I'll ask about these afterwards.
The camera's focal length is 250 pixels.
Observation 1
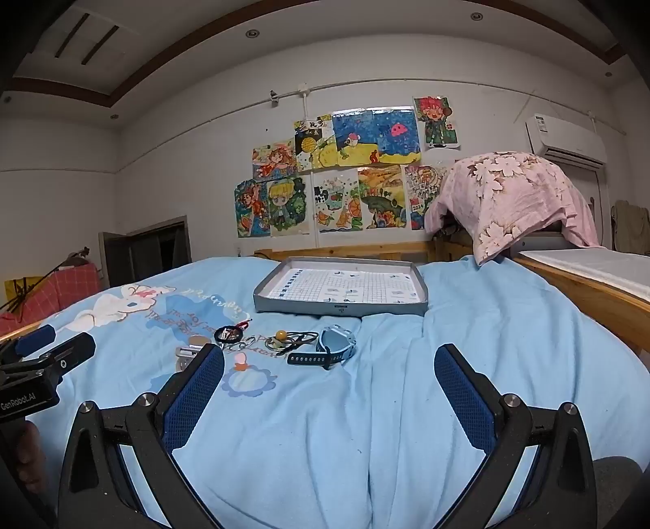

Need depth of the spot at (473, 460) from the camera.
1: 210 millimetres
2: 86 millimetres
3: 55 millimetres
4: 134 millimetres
4
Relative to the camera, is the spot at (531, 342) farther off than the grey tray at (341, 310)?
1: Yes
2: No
2
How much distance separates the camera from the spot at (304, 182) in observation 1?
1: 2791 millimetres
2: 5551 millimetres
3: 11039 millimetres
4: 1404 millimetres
4
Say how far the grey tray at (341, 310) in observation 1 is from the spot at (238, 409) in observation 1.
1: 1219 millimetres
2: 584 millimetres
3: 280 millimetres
3
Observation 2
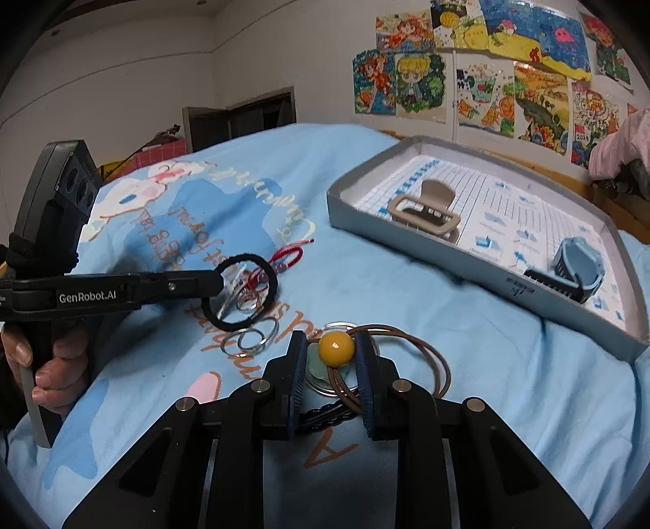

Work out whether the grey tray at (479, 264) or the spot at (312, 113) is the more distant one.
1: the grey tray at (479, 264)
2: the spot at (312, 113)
2
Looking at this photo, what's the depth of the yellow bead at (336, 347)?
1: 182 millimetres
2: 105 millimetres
2
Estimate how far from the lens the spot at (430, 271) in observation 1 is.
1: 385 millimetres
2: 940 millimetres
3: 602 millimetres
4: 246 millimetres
3
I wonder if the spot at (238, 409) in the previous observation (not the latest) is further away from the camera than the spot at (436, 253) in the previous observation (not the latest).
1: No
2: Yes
1
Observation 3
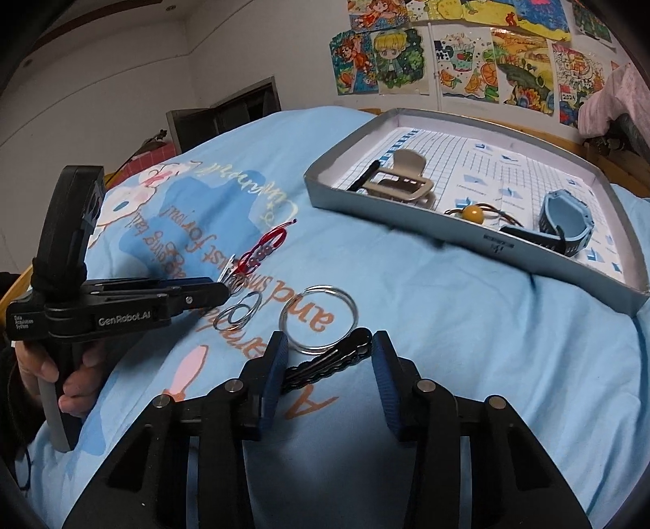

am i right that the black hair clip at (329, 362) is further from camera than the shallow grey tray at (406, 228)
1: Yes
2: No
2
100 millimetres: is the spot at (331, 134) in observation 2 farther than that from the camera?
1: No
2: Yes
2
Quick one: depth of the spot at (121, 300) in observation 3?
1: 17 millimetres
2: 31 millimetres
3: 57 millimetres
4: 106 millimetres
4
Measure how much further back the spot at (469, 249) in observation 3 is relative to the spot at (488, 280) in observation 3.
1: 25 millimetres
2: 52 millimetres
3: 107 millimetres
1
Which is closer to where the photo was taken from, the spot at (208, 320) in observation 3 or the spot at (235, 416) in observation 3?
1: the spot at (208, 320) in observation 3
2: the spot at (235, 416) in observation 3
2
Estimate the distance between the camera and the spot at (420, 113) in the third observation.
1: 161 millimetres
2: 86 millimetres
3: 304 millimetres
3
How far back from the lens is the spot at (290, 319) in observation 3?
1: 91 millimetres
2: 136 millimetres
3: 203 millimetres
2
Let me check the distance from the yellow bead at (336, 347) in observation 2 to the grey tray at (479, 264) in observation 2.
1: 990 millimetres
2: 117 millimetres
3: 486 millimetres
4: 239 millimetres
2
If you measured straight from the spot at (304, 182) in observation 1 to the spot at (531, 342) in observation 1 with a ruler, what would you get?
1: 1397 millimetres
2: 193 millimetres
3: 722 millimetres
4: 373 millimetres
1
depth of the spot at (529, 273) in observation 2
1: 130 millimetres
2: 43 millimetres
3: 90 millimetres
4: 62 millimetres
1
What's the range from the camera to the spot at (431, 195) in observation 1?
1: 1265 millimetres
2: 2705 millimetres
1
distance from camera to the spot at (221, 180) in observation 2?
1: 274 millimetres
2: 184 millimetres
1
